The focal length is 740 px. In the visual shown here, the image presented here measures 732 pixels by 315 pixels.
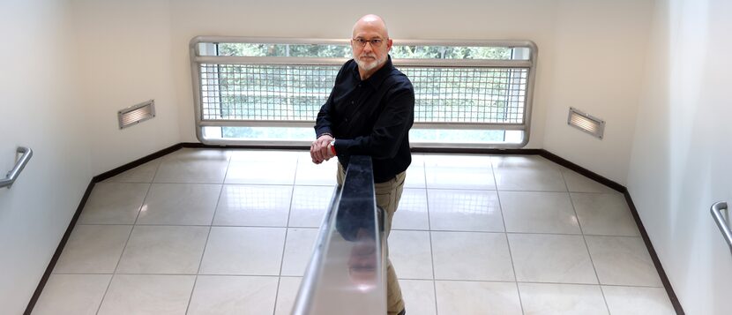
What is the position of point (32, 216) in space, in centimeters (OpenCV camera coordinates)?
(-159, 28, 350)

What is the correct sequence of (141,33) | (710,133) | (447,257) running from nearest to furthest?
(710,133), (447,257), (141,33)

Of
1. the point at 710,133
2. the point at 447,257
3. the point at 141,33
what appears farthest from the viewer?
the point at 141,33

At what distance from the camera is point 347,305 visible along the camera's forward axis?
1488mm

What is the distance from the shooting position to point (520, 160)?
4816 millimetres

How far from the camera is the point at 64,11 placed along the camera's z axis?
3982 mm

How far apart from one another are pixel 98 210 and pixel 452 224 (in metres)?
2.00

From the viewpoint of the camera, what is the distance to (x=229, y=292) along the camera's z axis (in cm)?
349

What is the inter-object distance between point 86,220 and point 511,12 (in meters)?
2.77

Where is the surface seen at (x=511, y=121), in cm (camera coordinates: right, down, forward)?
(95, -24, 480)

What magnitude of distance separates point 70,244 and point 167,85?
1265 millimetres

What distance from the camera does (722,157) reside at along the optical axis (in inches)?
117

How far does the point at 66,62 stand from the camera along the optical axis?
3.99m

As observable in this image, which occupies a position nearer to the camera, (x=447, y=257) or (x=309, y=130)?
(x=447, y=257)

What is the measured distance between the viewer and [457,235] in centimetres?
395

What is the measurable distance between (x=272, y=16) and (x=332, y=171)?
1031 millimetres

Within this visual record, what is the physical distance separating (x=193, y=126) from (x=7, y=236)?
5.90 ft

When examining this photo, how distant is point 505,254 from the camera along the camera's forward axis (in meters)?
3.78

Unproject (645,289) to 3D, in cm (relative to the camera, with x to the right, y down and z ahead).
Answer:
(134, 63, 353)

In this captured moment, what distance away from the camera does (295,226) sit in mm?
4020

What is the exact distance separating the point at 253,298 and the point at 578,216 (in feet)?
6.19

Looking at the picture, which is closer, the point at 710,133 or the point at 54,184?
the point at 710,133

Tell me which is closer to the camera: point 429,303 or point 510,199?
point 429,303
